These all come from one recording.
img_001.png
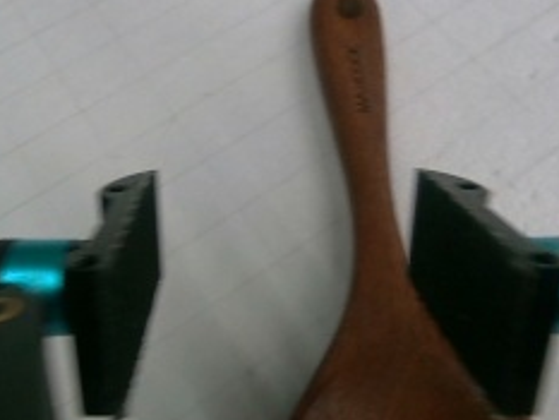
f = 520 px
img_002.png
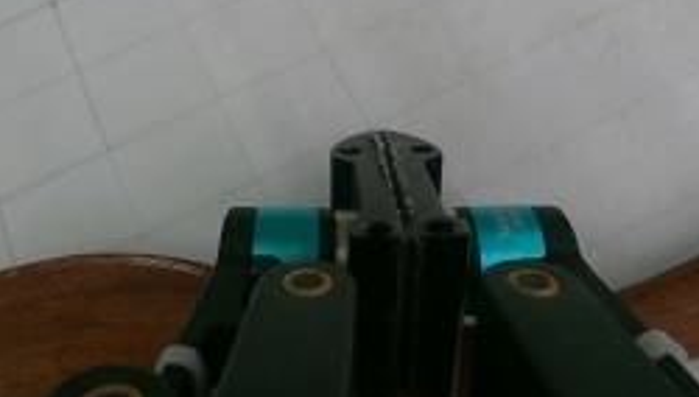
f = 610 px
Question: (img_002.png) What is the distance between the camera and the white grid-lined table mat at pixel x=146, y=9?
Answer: It's about 12.6 cm away.

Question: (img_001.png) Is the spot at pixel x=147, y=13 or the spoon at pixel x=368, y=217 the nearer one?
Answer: The closer one is the spoon at pixel x=368, y=217.

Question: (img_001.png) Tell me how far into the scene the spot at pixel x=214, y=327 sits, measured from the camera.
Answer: Maybe 14.2 cm.

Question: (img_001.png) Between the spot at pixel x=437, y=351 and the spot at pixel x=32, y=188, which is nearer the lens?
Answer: The spot at pixel x=437, y=351, by the look of it.

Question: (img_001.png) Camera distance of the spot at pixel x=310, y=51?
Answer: Depth: 17.7 cm.

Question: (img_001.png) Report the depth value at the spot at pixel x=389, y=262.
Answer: I'd estimate 14.0 cm.

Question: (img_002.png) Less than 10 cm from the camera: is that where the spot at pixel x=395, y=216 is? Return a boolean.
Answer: true

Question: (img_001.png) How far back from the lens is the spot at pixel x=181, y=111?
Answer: That's 16.6 cm.

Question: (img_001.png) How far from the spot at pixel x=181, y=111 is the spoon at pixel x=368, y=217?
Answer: They're about 6.9 cm apart.

